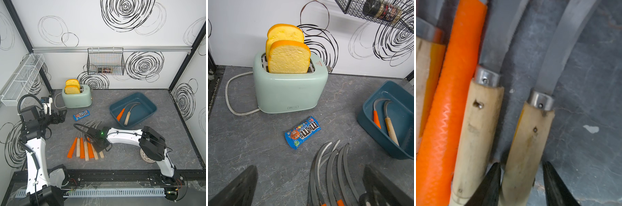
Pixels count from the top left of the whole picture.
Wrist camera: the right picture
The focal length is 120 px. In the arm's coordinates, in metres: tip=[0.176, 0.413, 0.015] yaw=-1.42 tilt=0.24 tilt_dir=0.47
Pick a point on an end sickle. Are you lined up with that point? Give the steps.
End sickle: pixel (531, 138)
Going straight down, the gripper lands at: (522, 168)
Offset right in the image ~ 0.007 m
Offset up in the image ~ 0.037 m
Image right, in the arm's axes = (cos(yaw), sin(yaw)) = (cos(-1.42), sin(-1.42)) = (0.150, -0.989)
Image up, in the arm's axes = (-sin(yaw), cos(yaw)) = (0.989, 0.150)
Move = offset right * image right + offset up * image up = 0.007 * (0.150, -0.989) + 0.037 * (0.989, 0.150) = (0.038, -0.001) m
Target = tip + move = (0.176, 0.413) + (0.038, -0.001) = (0.214, 0.412) m
Length of the move = sqrt(0.038**2 + (-0.001)**2) = 0.038 m
Lined up (within 0.02 m)? 0.038 >= 0.02, so no
